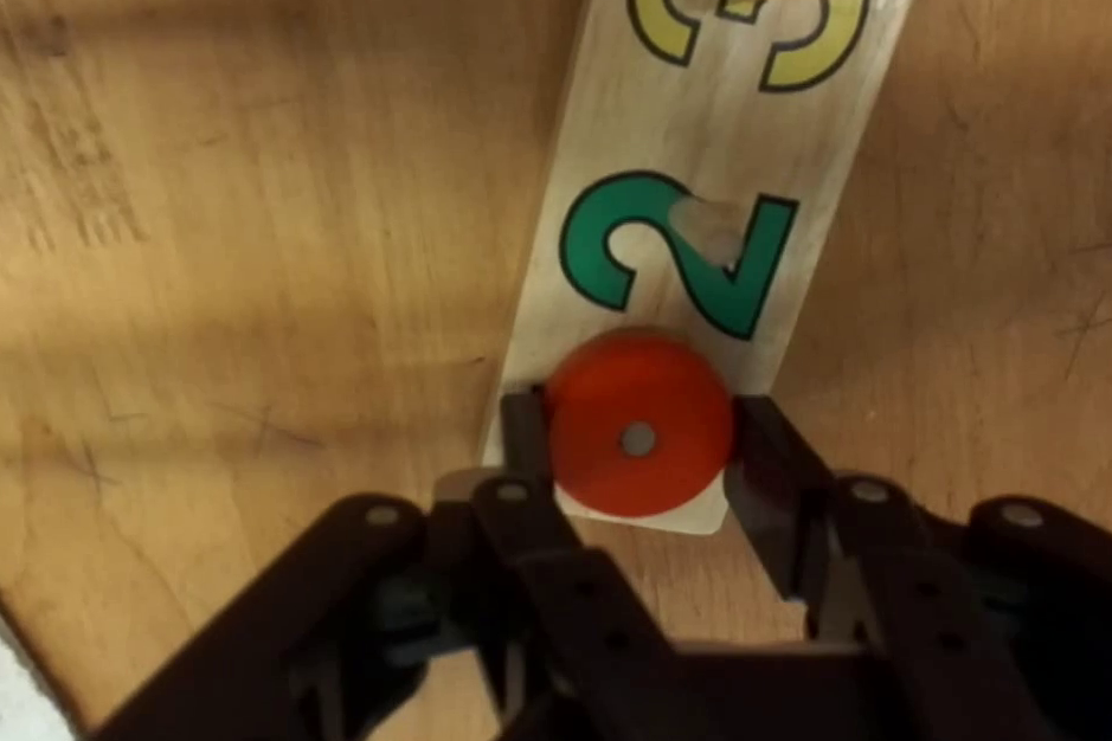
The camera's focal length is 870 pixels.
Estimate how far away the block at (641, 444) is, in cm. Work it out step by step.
Real size ≈ 3.6 cm
Edges: (633, 327), (647, 518)
Apparent size = √((647 − 633)² + (518 − 327)²) = 192 px
Distance = focal length × real size ÷ apparent size = 870 × 3.6 ÷ 192 = 16.3 cm
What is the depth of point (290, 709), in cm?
8.7
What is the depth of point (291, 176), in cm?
16.5
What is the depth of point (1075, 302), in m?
0.181
